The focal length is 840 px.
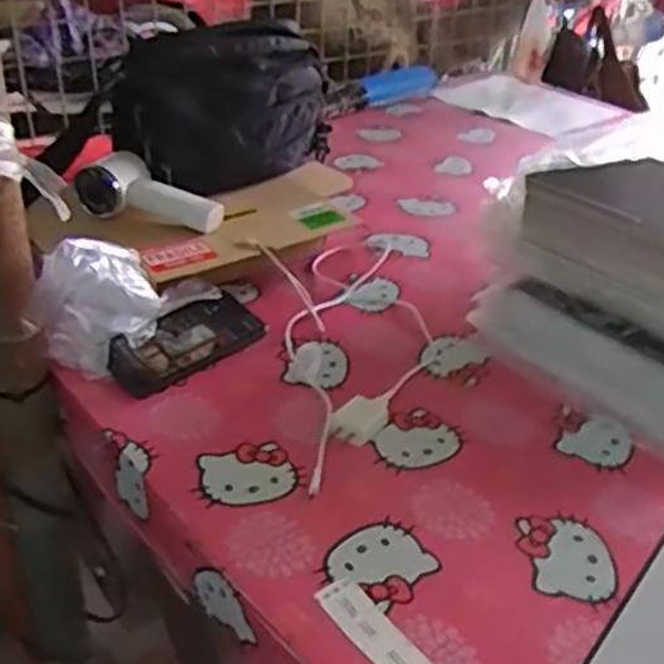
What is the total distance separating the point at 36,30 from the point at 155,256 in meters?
0.792

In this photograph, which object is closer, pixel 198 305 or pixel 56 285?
pixel 56 285

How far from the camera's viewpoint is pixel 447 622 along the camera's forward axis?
0.592m

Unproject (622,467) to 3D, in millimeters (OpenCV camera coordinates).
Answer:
(255, 119, 733)

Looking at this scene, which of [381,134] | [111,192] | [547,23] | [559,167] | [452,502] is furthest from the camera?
[547,23]

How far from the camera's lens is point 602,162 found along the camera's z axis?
2.634ft

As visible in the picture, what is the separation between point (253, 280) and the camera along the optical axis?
99.8 centimetres

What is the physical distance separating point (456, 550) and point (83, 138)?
0.635 m

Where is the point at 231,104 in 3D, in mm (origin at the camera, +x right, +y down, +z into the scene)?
(-113, -257, 958)

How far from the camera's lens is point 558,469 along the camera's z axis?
73.3 cm

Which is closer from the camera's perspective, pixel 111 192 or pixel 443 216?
pixel 111 192

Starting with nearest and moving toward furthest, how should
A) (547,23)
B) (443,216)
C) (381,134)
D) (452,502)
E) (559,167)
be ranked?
1. (452,502)
2. (559,167)
3. (443,216)
4. (381,134)
5. (547,23)

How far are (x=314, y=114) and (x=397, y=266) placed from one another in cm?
21.5

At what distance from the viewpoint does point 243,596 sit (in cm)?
61.3

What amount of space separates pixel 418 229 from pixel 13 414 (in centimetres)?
60.6

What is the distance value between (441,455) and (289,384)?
6.63 inches

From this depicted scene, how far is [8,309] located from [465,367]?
0.438 metres

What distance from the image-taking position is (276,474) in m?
0.709

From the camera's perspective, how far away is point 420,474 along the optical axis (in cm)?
72.0

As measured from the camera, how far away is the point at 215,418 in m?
0.760

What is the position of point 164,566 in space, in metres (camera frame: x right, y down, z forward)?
(-0.143, 0.200, 0.717)

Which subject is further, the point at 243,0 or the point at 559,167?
the point at 243,0

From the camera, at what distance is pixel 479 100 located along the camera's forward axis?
1.591 metres
